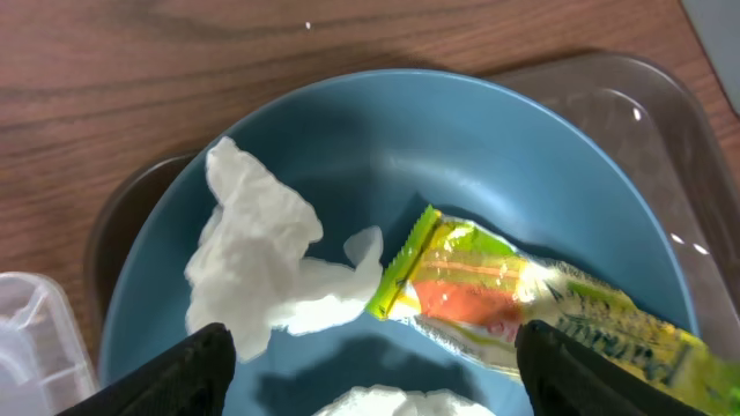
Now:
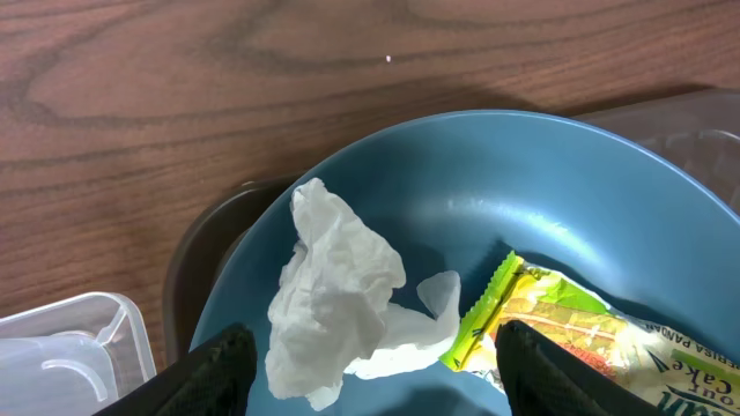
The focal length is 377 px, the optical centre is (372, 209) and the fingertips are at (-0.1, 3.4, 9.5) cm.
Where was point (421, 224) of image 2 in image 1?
[346, 184]
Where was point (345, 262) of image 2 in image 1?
[250, 212]
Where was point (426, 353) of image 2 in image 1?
[350, 304]
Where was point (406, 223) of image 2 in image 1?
[332, 184]
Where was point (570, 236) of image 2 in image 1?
[482, 189]
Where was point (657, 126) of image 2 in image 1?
[557, 86]
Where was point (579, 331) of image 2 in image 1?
[490, 273]
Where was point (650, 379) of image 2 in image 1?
[549, 309]
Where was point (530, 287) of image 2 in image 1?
[446, 237]
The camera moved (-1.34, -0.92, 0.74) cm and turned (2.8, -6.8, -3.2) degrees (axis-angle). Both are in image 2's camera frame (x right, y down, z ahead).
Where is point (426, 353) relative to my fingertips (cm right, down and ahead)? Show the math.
Same point in image 1: (350, 304)
Lens distortion: small
Corrected for the turn = (350, 304) rotated by (-2.8, 6.8, 3.2) degrees = (389, 324)
Shift in x = 389 - 426 = -37 px
Pixels from centre = 389 - 372 = 17 px
Depth = (focal length · move right - pixels from centre · move ahead) / shift = (377 · (-1.34) - 17 · 0.74) / (-37) = (-505.18 - 12.58) / (-37) = -517.76 / (-37) = 14.0 cm
Right of the camera = (x - centre x) · depth / focal length = (426 - 372) · 14.0 / 377 = 2.0 cm
Down from the camera = (y - centre y) · depth / focal length = (353 - 209) · 14.0 / 377 = 5.3 cm
Offset = (right, down, depth) - fingertips = (2.0, 5.3, 14.0) - (-0.1, 3.4, 9.5) = (2.1, 1.9, 4.5) cm
Is that point where the fingertips would close? no
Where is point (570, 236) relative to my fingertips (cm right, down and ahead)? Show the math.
Same point in image 1: (482, 189)
Lens distortion: small
Corrected for the turn = (482, 189) rotated by (-2.8, 6.8, 3.2) degrees = (533, 215)
Shift in x = 533 - 570 = -37 px
Pixels from centre = 533 - 372 = 161 px
Depth = (focal length · move right - pixels from centre · move ahead) / shift = (377 · (-1.34) - 161 · 0.74) / (-37) = (-505.18 - 119.14) / (-37) = -624.32 / (-37) = 16.9 cm
Right of the camera = (x - centre x) · depth / focal length = (570 - 372) · 16.9 / 377 = 8.9 cm
Down from the camera = (y - centre y) · depth / focal length = (236 - 209) · 16.9 / 377 = 1.2 cm
Offset = (right, down, depth) - fingertips = (8.9, 1.2, 16.9) - (-0.1, 3.4, 9.5) = (9.0, -2.2, 7.4) cm
Is that point where the fingertips would close? no
